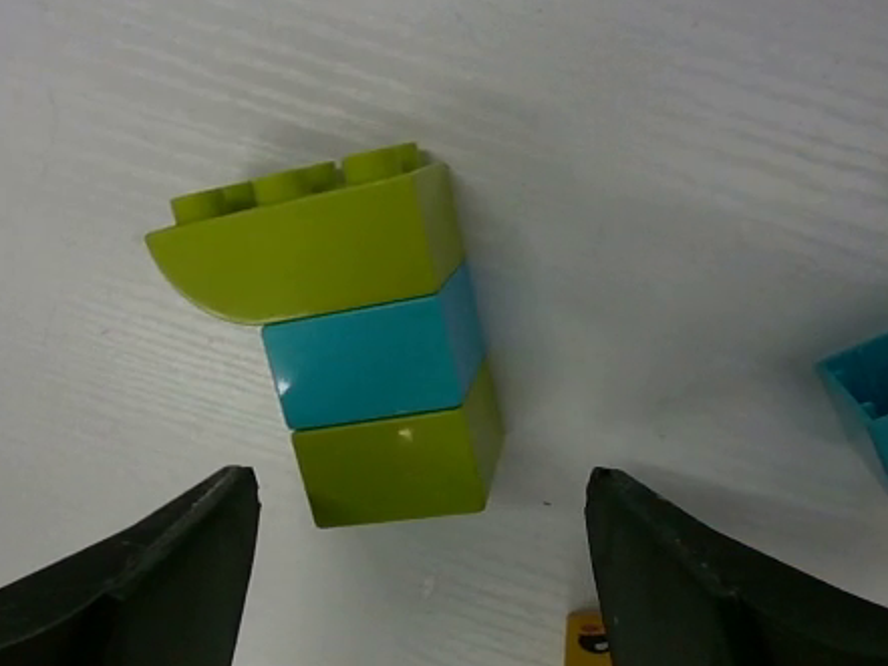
From the jaws, how far left or right is the lime green brick located at <319, 238>?
Left by 1.6 cm

Estimate the camera's range to the lime green brick located at <319, 238>.
About 12.3 cm

